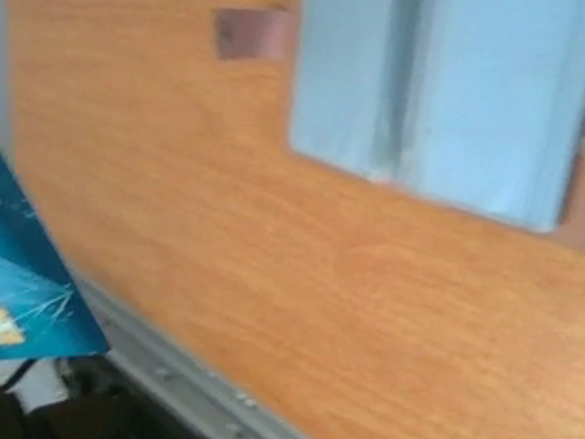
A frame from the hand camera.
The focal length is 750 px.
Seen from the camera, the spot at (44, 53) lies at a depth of 0.559 m.
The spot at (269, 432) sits 0.390 m from the camera.
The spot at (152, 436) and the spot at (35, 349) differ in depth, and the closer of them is the spot at (35, 349).
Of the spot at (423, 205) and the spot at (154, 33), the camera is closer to the spot at (423, 205).
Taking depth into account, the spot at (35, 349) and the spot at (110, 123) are 0.340 m apart.
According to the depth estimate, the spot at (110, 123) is 0.488 m from the camera.
